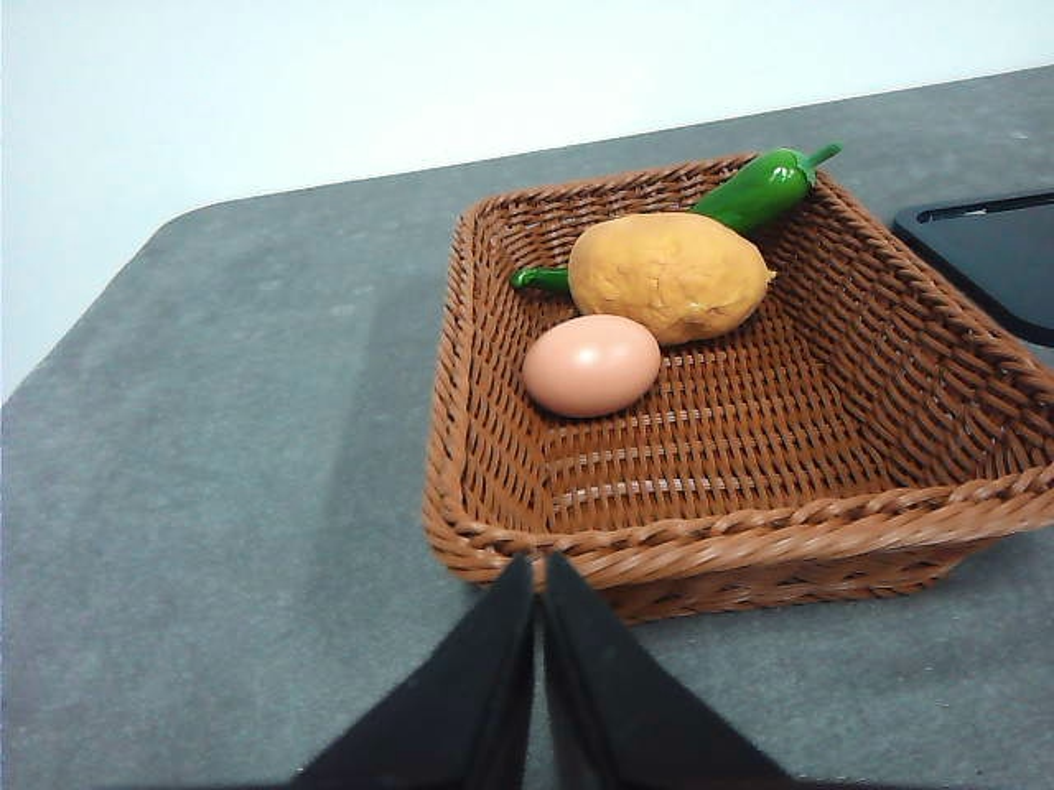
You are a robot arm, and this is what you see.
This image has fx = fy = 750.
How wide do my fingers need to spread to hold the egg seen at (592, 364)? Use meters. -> 0.04 m.
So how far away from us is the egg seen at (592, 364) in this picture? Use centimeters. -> 31 cm.
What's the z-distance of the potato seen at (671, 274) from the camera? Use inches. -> 13 in.
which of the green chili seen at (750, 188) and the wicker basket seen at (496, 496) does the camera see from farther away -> The green chili.
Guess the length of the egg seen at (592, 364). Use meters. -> 0.06 m.
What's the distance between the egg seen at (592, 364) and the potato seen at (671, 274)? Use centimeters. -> 6 cm.
